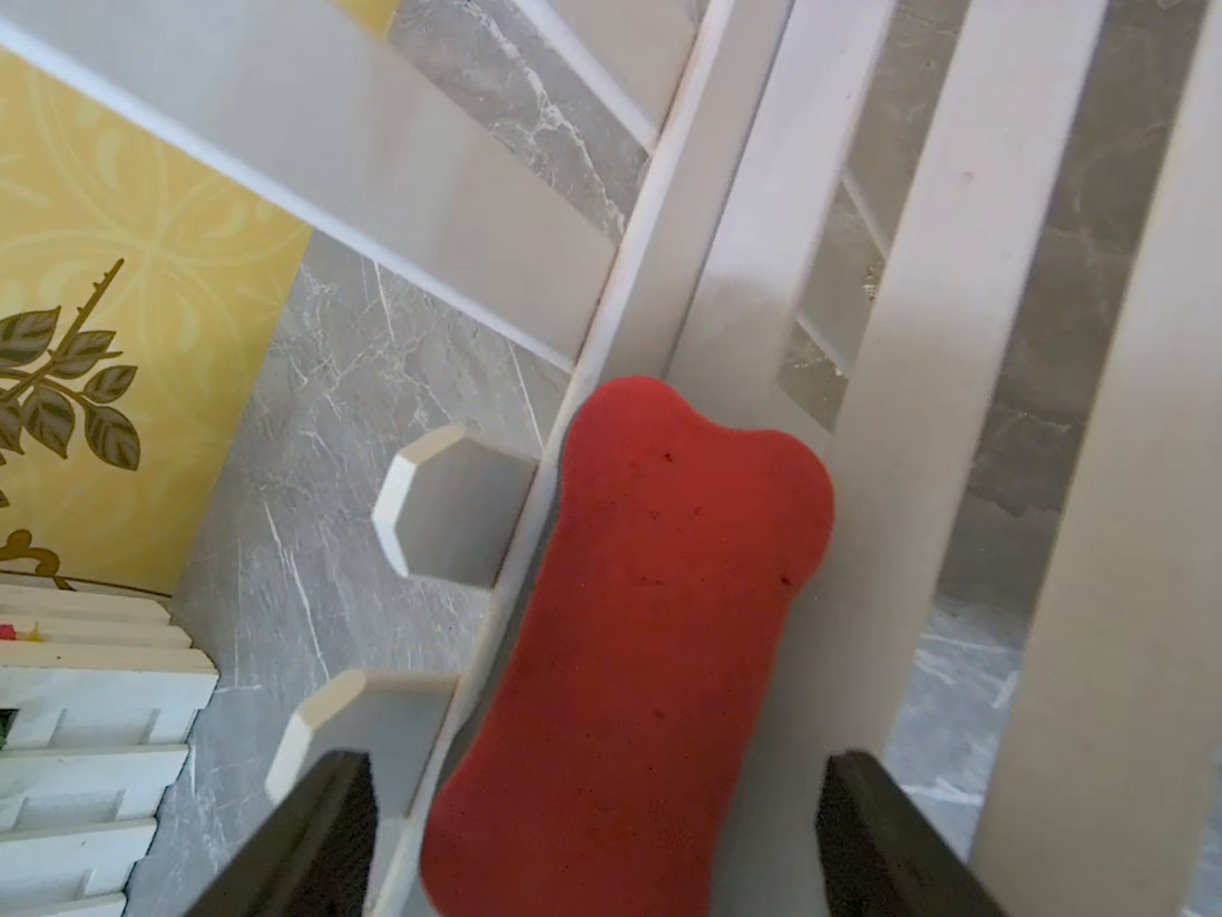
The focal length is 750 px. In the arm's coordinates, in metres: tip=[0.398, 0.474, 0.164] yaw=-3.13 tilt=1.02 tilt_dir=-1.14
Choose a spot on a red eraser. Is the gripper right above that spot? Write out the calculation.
Red eraser: pixel (585, 798)
Where the gripper would land: (597, 792)
Error right in the image ≈ -0.002 m
Error up in the image ≈ -0.001 m
Image right, in the arm's axes = (cos(yaw), sin(yaw)) = (cos(-3.13), sin(-3.13)) = (-1.000, -0.012)
Image up, in the arm's axes = (-sin(yaw), cos(yaw)) = (0.012, -1.000)
Move = error right × image right + error up × image up = -0.002 × (-1.000, -0.012) + (-0.001) × (0.012, -1.000) = (0.002, 0.001) m
Target = tip + move = (0.398, 0.474) + (0.002, 0.001) = (0.400, 0.475) m
Length of the move = √(0.002² + 0.001²) = 0.002 m
Lined up (within 0.02 m)? 0.002 < 0.02, so yes
